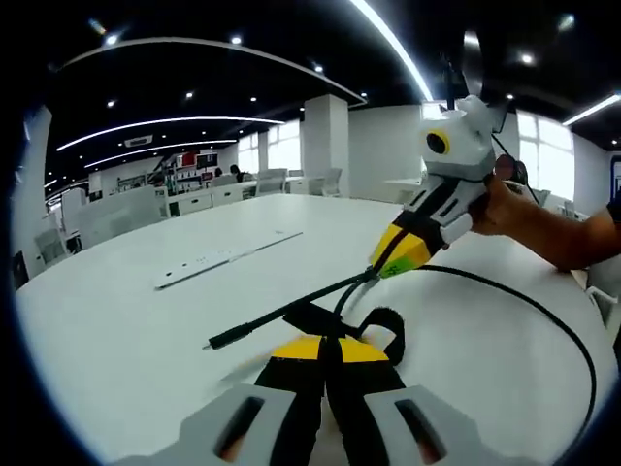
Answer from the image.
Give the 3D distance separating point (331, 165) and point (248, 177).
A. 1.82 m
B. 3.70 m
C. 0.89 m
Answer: A
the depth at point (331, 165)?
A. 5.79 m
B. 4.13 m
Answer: B
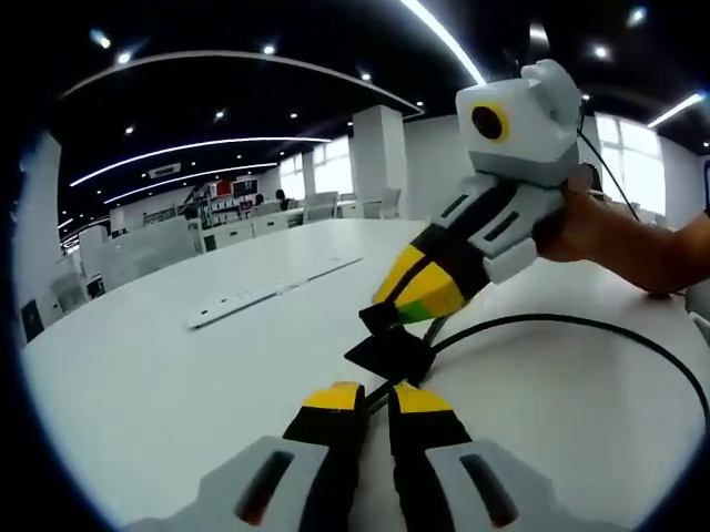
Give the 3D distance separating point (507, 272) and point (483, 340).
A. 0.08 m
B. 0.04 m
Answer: A
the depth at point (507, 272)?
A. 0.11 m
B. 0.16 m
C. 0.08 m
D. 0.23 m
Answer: A
